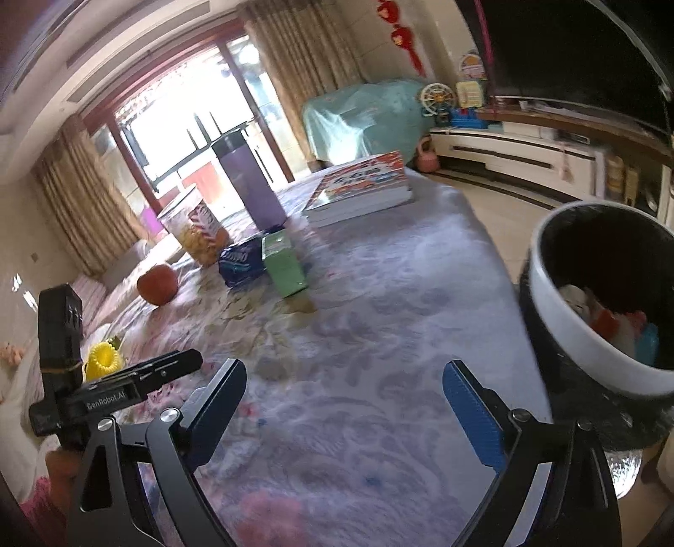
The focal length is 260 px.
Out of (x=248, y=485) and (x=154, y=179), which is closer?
(x=248, y=485)

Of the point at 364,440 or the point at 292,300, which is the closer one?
the point at 364,440

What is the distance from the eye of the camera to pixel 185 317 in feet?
1.069

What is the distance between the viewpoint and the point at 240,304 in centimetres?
28.6

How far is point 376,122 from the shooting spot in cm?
138.4

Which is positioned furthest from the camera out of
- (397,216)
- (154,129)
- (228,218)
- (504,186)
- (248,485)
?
(154,129)

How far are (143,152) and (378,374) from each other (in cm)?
361.6

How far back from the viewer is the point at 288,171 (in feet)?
7.429

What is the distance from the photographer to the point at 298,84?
1.708m

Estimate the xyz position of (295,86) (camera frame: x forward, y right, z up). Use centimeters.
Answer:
(170.8, -39.9, 173.9)

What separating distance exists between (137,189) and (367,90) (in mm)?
2212

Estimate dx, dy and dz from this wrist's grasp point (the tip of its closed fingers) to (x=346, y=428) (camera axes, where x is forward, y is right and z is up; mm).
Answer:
(6, 2, -45)

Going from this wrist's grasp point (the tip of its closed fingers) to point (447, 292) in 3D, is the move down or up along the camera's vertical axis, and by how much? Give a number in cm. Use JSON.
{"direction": "up", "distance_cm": 3.4}

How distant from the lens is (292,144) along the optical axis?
83.20 inches

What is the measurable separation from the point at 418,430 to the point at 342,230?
25.9 centimetres

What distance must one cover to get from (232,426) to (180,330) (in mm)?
205

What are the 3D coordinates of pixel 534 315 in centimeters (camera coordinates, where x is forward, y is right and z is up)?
(13.8, 12.8, -1.8)

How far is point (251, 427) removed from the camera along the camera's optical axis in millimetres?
158

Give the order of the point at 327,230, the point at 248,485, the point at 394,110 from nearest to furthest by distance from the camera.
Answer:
the point at 248,485 → the point at 327,230 → the point at 394,110

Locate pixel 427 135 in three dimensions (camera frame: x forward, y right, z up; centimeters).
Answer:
(143.4, 56.8, 101.3)

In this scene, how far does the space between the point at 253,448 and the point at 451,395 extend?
0.132m

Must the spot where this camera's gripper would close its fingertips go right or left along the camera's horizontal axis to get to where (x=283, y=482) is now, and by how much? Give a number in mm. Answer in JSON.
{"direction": "left", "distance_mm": 36}

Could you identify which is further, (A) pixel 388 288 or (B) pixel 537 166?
(B) pixel 537 166

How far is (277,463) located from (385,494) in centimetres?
7.0

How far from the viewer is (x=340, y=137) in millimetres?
1599

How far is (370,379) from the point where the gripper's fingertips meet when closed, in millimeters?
36

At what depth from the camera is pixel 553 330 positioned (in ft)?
0.389
